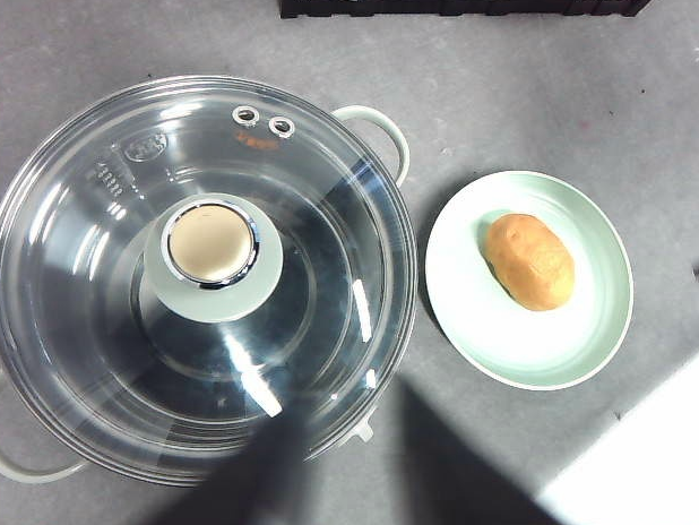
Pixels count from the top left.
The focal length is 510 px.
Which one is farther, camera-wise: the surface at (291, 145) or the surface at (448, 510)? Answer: The surface at (291, 145)
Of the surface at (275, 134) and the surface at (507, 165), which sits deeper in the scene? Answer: The surface at (507, 165)
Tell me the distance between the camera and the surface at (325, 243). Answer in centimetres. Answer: 42.3 centimetres
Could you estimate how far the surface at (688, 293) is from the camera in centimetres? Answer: 52.1 centimetres
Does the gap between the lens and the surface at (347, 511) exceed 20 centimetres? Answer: Yes
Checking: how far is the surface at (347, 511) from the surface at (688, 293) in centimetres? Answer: 40.1 centimetres
